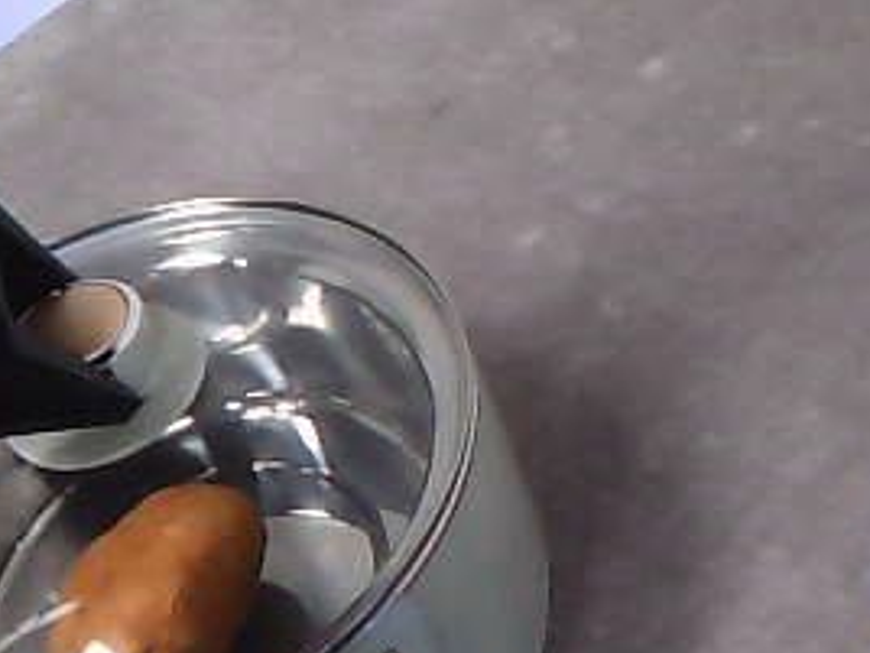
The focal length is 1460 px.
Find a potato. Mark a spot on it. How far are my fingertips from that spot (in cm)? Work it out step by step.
Where the fingertips would meet: pixel (401, 554), depth ≈ 13.4 cm
Potato: pixel (163, 586), depth ≈ 49.2 cm
Forward = object depth - fingertip depth = 49.2 - 13.4 = 35.8 cm
Right of the fingertips ≈ -8.0 cm
Down from the fingertips ≈ 8.0 cm
Straight-line distance = sqrt(forward^2 + right^2 + down^2) = sqrt(35.8^2 + (-8.0)^2 + 8.0^2) = 37.5 cm
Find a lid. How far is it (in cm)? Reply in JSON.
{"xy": [329, 407], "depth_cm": 58.3}
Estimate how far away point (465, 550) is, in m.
0.461
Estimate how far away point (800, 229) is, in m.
0.677
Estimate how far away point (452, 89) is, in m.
0.823
